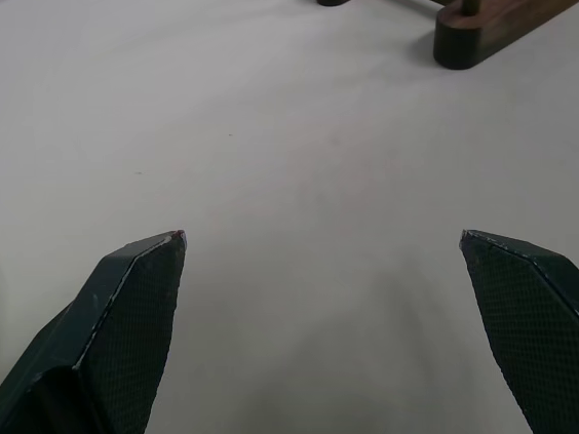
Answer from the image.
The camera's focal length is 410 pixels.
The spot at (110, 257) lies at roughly 3.0 in from the camera.
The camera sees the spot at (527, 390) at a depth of 3.0 in.
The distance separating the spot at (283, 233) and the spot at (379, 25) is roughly 5.4 in.
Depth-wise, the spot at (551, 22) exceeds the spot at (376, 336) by 3.0 in.
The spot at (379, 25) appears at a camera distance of 8.4 in.
